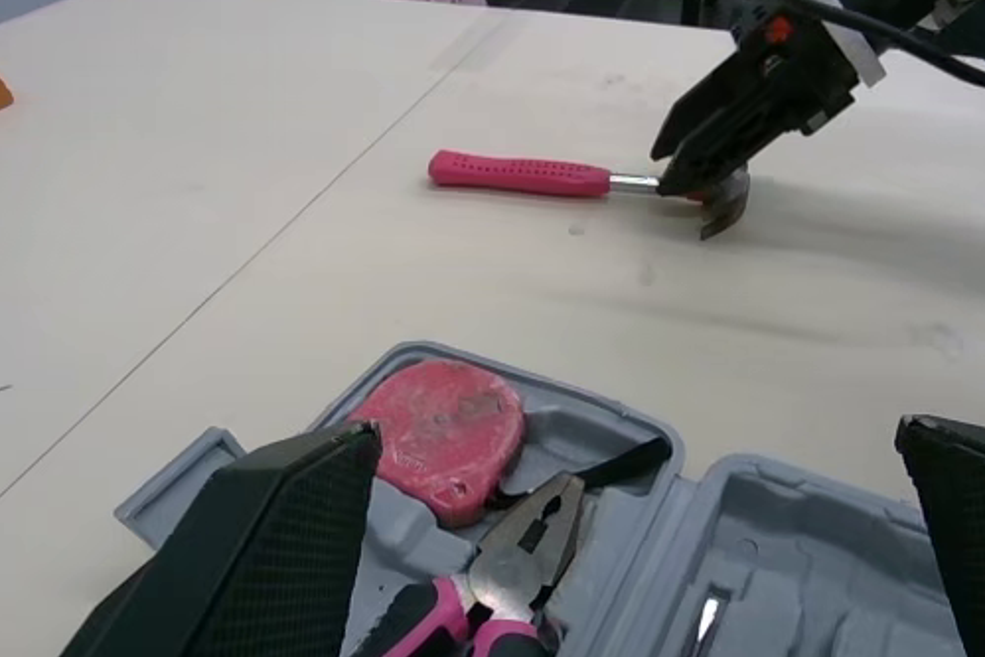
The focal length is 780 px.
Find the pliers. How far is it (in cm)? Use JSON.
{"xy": [526, 555], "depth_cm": 23.8}
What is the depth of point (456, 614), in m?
0.217
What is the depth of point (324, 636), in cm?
8.3
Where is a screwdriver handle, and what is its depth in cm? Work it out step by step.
Position in the image: (547, 178)
Endpoints: (429, 167), (608, 182)
Apparent size = √((608 − 429)² + (182 − 167)²) = 180 px
Physical size ≈ 10.3 cm
Distance = focal length × physical size / apparent size = 780 × 10.3 / 180 = 44.6 cm
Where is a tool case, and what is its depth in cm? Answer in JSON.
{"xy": [841, 618], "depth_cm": 22.6}
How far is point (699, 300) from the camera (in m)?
0.364
